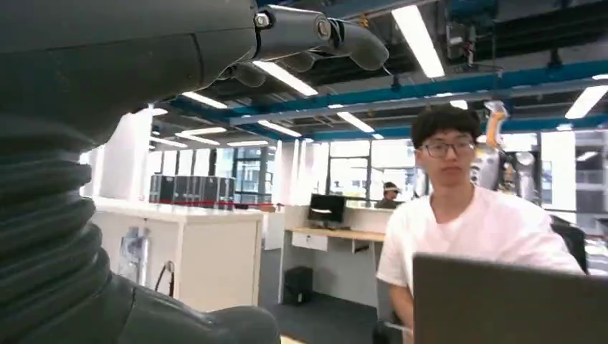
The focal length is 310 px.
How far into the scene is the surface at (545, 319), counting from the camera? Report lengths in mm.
226 mm.

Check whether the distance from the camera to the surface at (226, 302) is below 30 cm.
No.

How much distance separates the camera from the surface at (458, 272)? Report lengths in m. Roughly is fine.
0.25 m.

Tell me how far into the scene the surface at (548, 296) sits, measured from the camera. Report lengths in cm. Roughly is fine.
22 cm.

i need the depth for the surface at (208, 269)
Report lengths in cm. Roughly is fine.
56 cm.

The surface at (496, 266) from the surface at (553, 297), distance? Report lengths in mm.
40 mm.

